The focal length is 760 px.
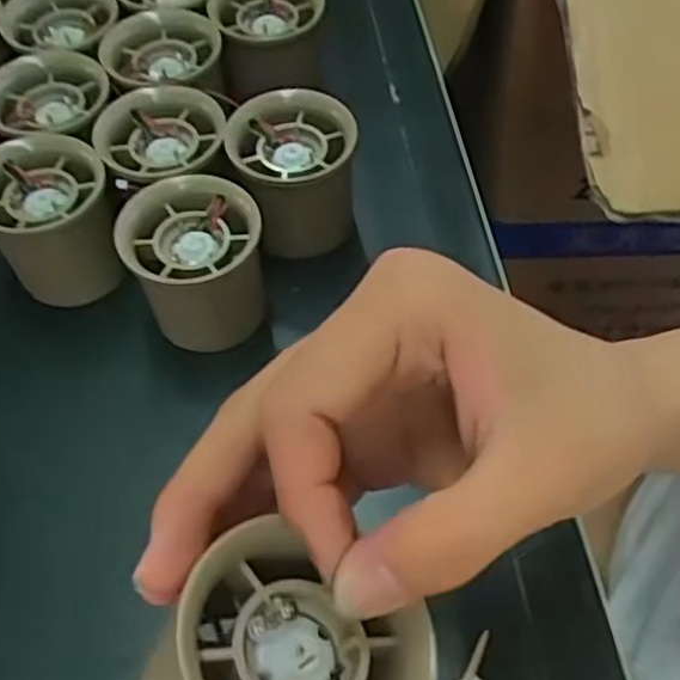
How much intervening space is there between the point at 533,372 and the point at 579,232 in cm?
38.2

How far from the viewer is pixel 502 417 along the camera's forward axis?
16.1 centimetres

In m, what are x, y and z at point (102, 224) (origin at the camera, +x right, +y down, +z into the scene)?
(-0.101, -0.048, 0.335)

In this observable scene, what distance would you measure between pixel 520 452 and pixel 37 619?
35.8 cm

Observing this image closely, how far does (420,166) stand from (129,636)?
30.5 cm

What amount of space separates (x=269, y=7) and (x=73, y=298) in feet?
0.59

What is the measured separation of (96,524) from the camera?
1.397ft

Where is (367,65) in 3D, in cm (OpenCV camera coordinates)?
(1.6, -15.0, 43.9)

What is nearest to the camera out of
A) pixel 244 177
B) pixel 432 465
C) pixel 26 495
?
pixel 432 465

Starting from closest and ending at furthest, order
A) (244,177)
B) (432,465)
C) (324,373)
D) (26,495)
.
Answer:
1. (324,373)
2. (432,465)
3. (244,177)
4. (26,495)

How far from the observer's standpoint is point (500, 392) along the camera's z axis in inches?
6.42

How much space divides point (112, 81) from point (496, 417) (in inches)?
11.17

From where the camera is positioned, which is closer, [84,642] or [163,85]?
[163,85]

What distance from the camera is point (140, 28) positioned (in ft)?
1.29

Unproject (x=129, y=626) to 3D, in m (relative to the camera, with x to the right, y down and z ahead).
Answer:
(-0.121, 0.164, 0.427)

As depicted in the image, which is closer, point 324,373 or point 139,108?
point 324,373

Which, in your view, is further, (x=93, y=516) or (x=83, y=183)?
(x=93, y=516)

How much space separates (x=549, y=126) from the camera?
0.45m

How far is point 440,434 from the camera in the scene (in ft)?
0.65

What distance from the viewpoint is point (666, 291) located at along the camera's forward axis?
574 mm

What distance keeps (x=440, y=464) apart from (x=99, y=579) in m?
0.30

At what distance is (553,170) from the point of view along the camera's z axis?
474 mm

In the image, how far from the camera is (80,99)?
0.38m
